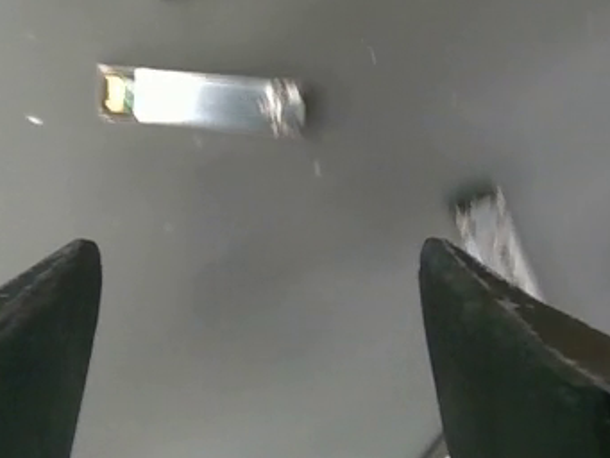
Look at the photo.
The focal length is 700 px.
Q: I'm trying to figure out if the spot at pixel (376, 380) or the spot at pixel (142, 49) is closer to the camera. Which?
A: spot at pixel (142, 49)
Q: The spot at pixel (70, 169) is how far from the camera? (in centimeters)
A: 19.2
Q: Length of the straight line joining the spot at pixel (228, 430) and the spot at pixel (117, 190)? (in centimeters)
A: 8.1
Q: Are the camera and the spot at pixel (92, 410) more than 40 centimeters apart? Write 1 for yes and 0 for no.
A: 0
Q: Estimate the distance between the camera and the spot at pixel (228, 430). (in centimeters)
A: 21.8
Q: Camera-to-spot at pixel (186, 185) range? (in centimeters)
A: 19.6
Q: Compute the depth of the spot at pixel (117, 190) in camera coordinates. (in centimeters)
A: 19.5
